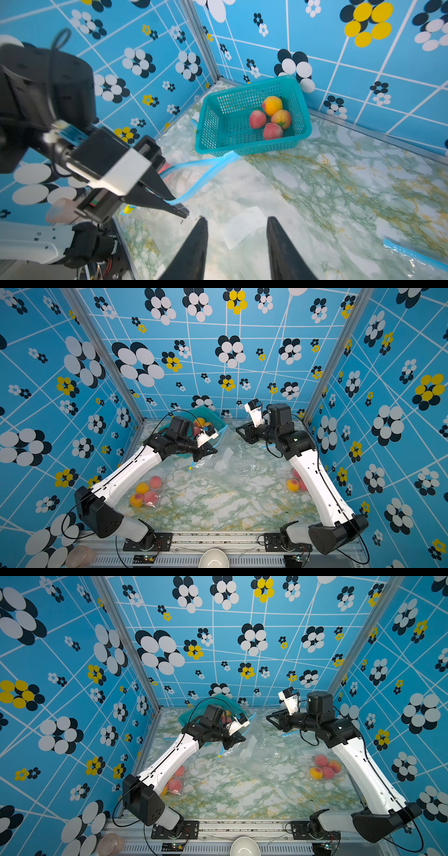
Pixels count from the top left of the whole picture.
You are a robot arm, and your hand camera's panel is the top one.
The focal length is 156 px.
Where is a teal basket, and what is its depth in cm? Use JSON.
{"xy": [252, 149], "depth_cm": 50.0}
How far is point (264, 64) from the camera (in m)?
0.59
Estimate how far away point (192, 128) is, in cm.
68.3
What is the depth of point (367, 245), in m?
0.35
